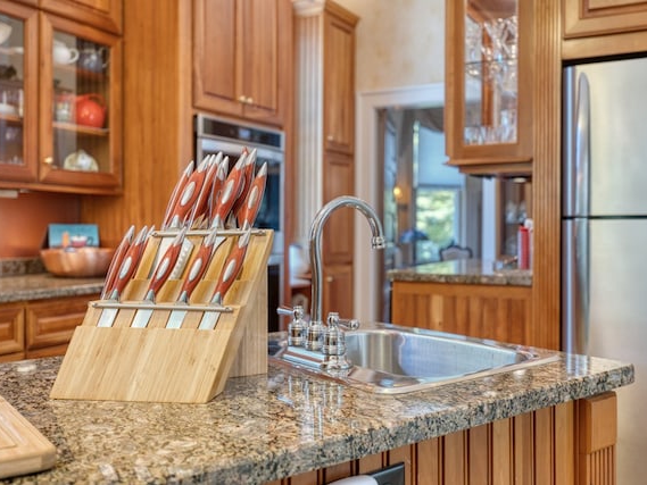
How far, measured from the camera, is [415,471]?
0.94m

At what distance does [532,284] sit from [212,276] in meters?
1.58

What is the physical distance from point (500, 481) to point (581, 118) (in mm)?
1526

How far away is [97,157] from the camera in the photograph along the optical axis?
2.98 m

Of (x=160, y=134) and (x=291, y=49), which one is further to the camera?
(x=291, y=49)

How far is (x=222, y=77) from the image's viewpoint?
10.1 feet

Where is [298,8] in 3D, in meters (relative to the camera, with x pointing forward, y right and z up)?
(4.35, -0.17, 1.59)

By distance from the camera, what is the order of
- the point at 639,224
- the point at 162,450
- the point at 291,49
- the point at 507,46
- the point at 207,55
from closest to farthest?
the point at 162,450 < the point at 639,224 < the point at 507,46 < the point at 207,55 < the point at 291,49

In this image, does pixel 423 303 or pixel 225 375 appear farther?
pixel 423 303

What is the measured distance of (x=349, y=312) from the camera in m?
4.62

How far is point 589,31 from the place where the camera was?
7.17 ft

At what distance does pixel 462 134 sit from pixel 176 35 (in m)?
1.35

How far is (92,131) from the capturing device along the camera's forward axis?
296 cm

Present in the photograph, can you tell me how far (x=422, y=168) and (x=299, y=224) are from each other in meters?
1.16

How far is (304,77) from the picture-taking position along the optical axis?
4.41 metres

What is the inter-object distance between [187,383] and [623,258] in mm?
1699

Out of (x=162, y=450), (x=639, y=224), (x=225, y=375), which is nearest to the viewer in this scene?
(x=162, y=450)

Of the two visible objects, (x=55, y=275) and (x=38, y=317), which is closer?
(x=38, y=317)

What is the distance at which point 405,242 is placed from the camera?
4.93m

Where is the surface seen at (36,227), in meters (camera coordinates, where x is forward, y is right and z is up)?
(3.08, -1.37, 0.07)

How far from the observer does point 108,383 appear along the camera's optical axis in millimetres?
928

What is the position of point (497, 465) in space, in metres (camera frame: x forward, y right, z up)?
(1.03, 0.28, -0.36)

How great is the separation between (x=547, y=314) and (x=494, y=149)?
682 mm
